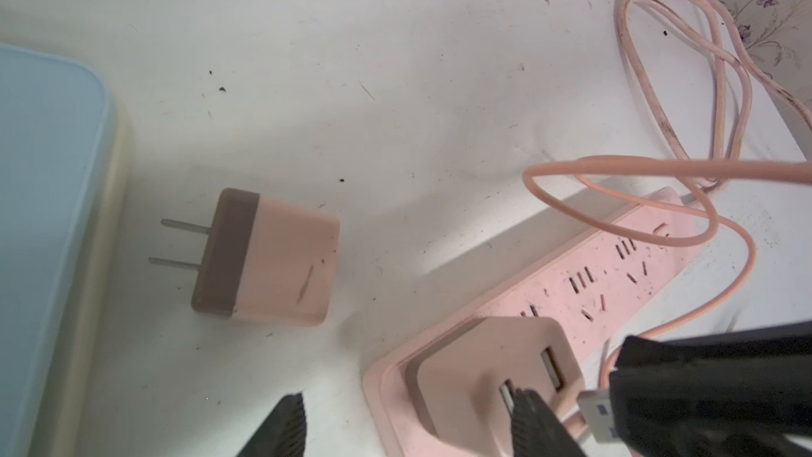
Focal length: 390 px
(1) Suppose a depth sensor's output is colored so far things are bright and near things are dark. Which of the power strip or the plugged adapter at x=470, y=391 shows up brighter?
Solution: the power strip
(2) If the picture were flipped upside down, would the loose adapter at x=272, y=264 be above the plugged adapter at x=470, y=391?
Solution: no
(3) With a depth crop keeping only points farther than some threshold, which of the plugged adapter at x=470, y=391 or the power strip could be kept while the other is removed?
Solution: the power strip
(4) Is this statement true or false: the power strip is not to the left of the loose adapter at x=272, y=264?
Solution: true
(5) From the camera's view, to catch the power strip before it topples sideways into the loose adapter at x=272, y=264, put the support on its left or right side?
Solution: left
